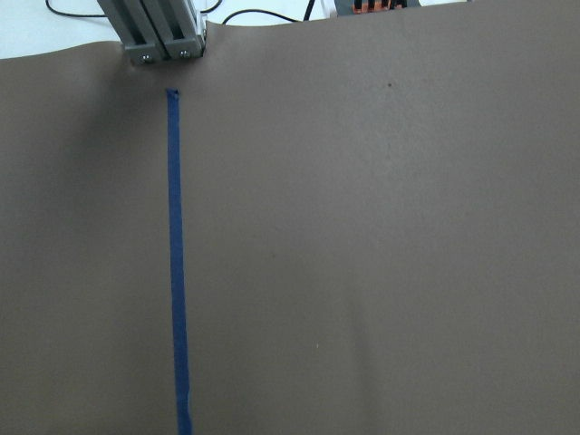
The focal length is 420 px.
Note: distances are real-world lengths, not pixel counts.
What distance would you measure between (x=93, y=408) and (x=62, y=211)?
15.2 cm

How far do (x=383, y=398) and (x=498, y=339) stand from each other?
0.09 meters

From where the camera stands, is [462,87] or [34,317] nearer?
[34,317]

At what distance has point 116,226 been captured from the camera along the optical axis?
0.33 m

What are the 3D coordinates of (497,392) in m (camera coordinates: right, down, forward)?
(0.140, 0.120, 0.283)

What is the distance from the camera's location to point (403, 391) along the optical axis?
286 millimetres

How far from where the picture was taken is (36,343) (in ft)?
1.00

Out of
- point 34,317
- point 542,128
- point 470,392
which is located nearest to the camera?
point 470,392

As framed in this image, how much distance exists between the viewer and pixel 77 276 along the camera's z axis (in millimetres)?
319

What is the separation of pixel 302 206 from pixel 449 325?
13.8cm

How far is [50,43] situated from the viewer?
51.9 centimetres

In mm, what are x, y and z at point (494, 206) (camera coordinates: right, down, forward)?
(156, -8, 322)

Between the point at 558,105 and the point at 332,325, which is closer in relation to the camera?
the point at 332,325

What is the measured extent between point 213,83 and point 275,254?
6.37 inches

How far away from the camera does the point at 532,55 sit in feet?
1.18

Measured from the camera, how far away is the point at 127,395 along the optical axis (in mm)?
292

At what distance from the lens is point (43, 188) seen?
34.3 cm

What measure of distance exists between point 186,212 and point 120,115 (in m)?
0.11

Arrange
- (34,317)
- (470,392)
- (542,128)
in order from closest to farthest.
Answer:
(470,392) < (34,317) < (542,128)

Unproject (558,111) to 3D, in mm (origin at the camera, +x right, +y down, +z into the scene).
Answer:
(220, -87, 344)

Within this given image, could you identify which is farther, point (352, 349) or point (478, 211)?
point (478, 211)

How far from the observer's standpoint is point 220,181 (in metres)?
0.34

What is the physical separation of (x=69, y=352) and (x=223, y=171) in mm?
176
